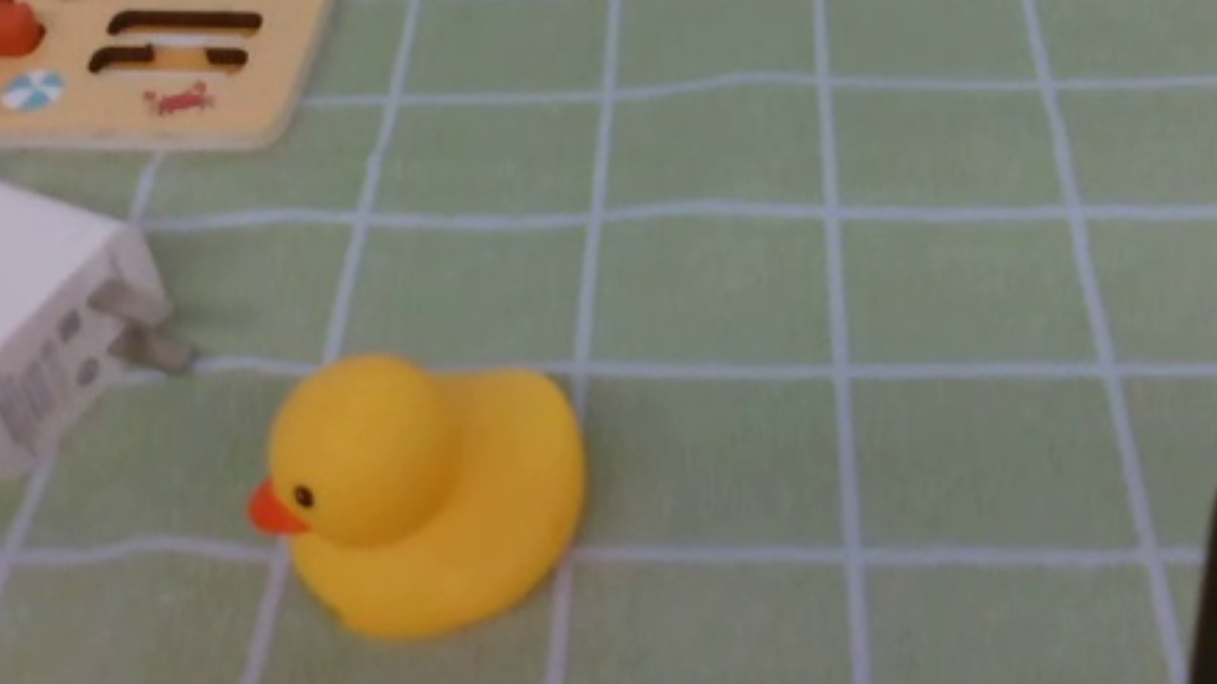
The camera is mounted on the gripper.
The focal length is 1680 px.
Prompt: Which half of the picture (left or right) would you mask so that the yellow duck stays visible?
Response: Right.

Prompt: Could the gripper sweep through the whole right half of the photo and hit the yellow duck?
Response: No.

